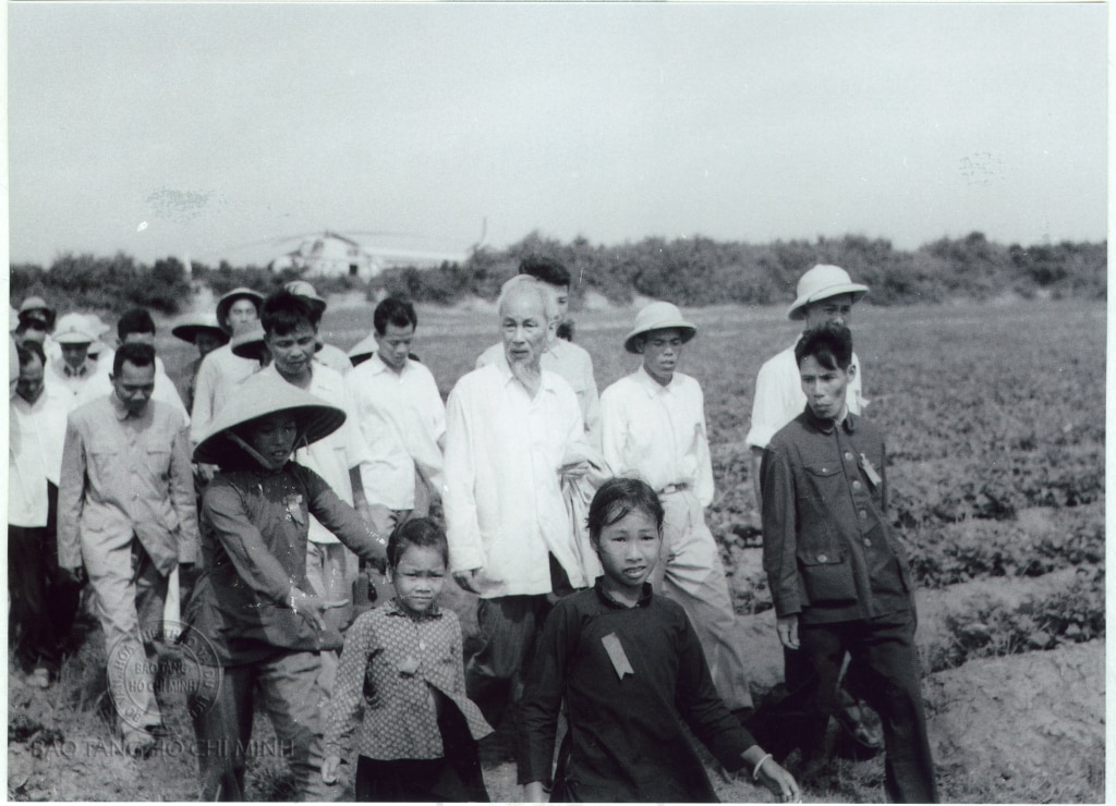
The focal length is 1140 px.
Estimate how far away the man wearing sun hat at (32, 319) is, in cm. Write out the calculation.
Edges: (35, 295), (36, 341)
Physical size ≈ 22.4 cm
Apparent size = √((36 - 35)² + (341 - 295)²) = 46 px
Depth = focal length × physical size / apparent size = 1140 × 22.4 / 46 = 555.1 cm
